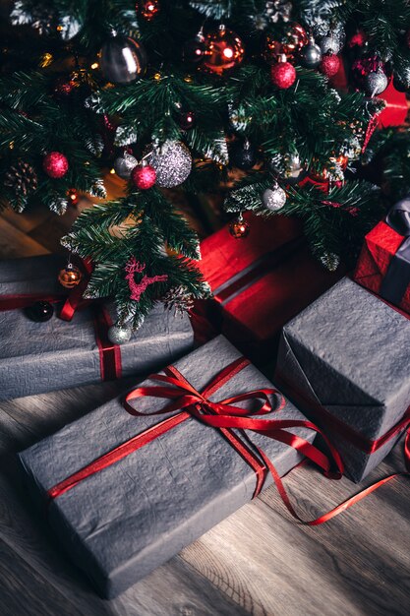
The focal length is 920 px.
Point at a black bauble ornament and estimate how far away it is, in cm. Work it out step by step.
Location: (123, 60)
Edge pixels: (116, 36), (129, 83)
Size in pixels = √((129 − 116)² + (83 − 36)²) = 49 px
True size ≈ 6.1 cm
Distance = focal length × true size ÷ size in pixels = 920 × 6.1 ÷ 49 = 114.5 cm
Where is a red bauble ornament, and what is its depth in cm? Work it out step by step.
Location: (222, 50)
Edge pixels: (213, 72), (231, 30)
Size in pixels = √((231 − 213)² + (72 − 30)²) = 46 px
True size ≈ 6.0 cm
Distance = focal length × true size ÷ size in pixels = 920 × 6.0 ÷ 46 = 120.0 cm
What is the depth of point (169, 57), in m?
1.307
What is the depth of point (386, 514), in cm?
133.7
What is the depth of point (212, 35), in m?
1.221
